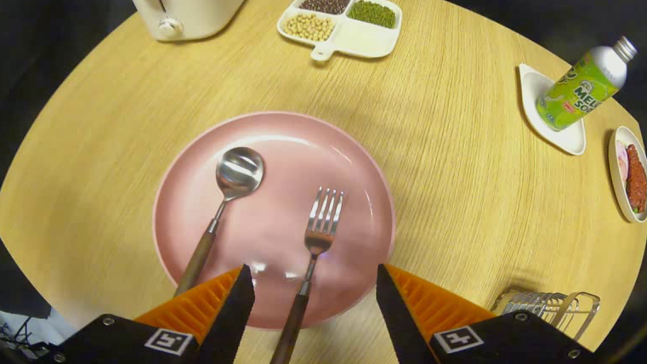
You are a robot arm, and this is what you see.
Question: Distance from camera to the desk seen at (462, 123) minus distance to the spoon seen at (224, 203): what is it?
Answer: I'd say 5.1cm.

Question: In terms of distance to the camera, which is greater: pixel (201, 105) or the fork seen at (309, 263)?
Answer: Pixel (201, 105), I'd say.

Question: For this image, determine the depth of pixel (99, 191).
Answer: 24.6cm, roughly.

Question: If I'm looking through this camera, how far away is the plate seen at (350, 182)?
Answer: About 25.3cm from the camera.

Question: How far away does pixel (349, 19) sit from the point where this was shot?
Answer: Pixel (349, 19) sits about 31.9cm away.

